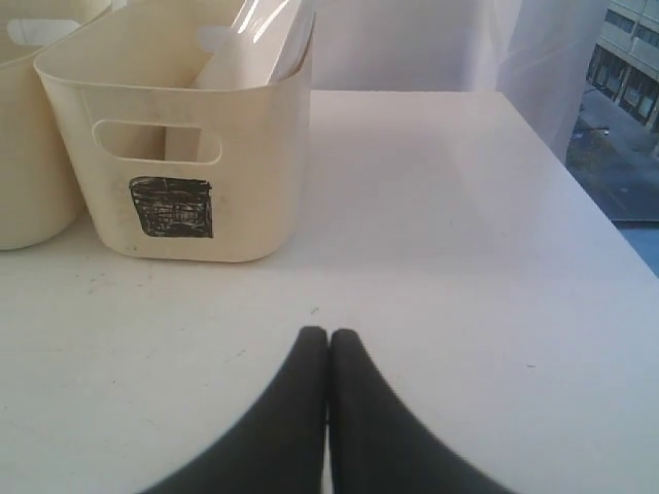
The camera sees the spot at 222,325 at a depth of 348 millimeters.
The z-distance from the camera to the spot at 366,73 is 762 millimeters.
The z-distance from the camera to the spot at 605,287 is 385 millimeters.
